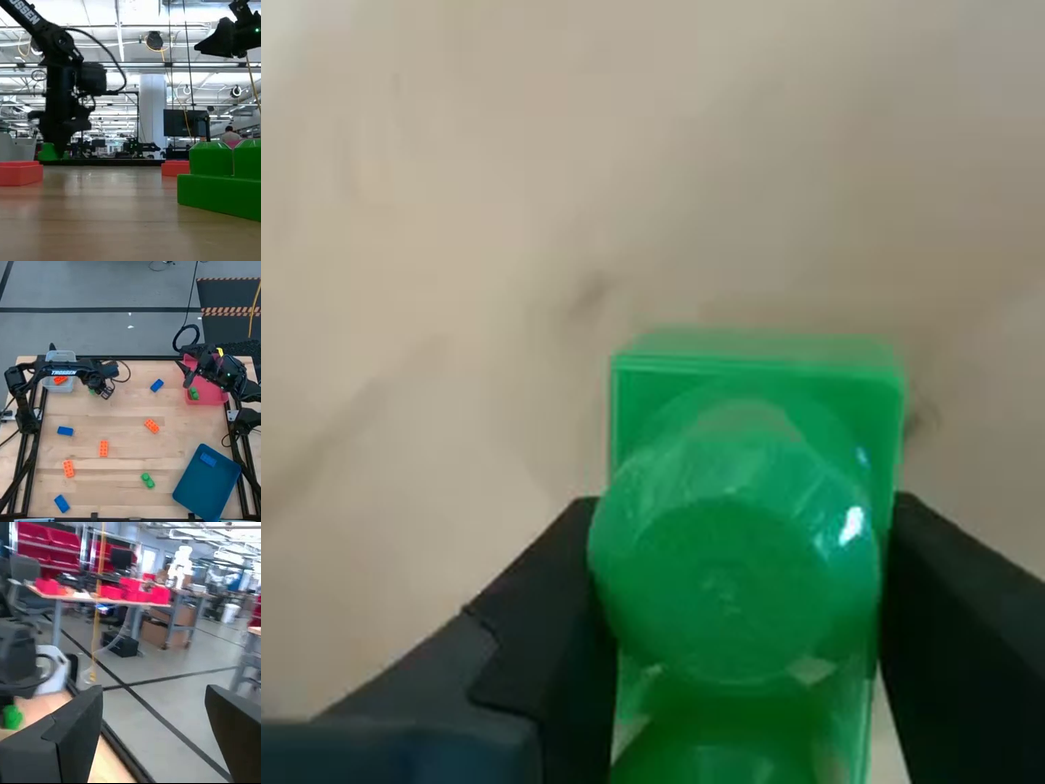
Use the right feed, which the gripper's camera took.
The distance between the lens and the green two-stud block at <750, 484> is 7.4cm.
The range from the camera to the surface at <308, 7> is 13.5cm.
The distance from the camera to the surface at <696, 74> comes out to 12.4cm.
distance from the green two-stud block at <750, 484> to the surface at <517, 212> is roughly 7.5cm
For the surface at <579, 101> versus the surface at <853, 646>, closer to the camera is the surface at <853, 646>.
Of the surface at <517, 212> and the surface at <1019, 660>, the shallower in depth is the surface at <1019, 660>.
